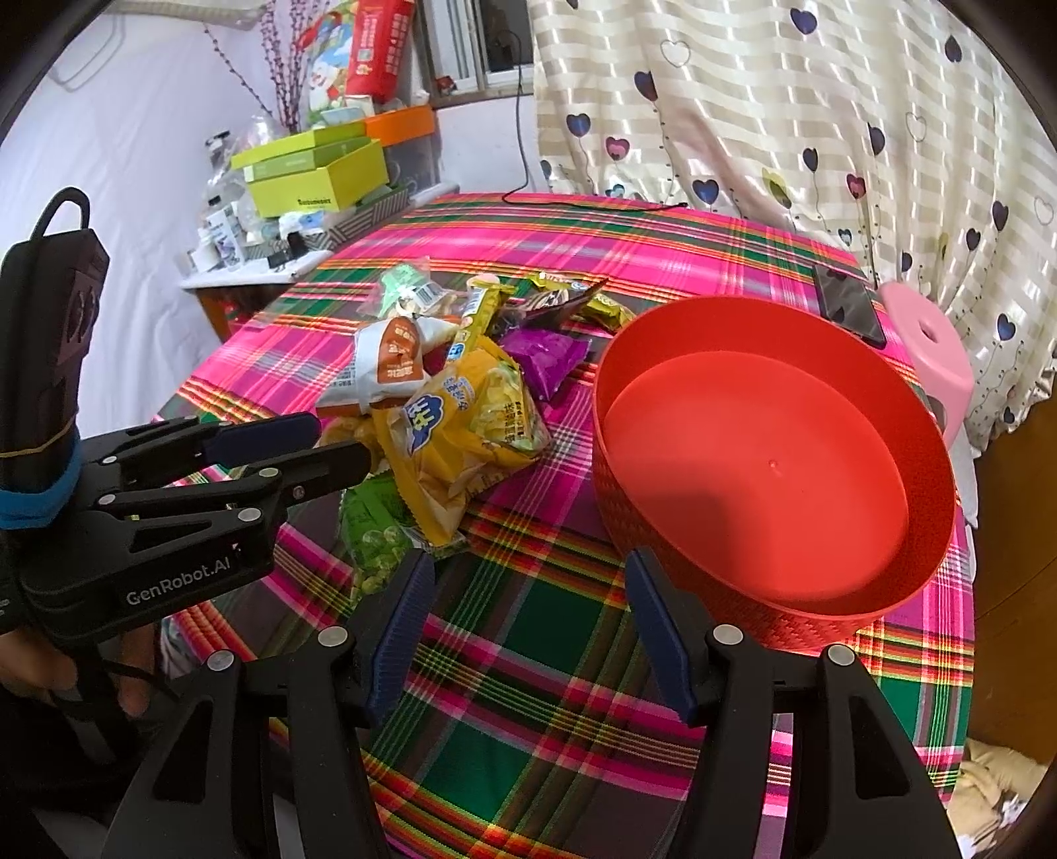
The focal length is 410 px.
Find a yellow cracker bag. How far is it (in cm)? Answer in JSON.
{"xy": [471, 427], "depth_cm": 19.4}
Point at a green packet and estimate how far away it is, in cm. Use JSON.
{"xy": [376, 523], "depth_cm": 17.2}
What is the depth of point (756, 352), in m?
0.258
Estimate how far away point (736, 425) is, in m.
0.222
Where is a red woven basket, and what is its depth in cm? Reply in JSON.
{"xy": [728, 610], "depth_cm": 12.8}
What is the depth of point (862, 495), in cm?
17.8
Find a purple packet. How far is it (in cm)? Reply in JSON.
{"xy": [545, 356], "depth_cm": 24.8}
